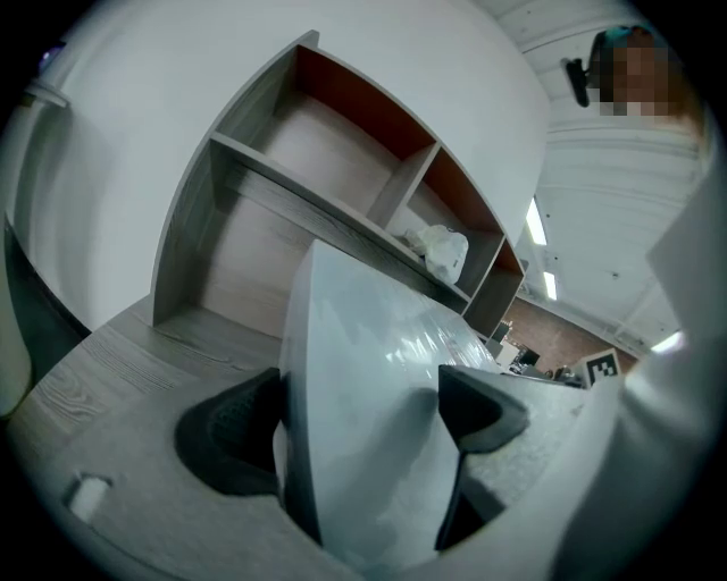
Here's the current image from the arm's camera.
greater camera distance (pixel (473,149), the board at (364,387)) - pixel (473,149)
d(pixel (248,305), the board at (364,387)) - 0.392 m
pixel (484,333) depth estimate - 0.545 m
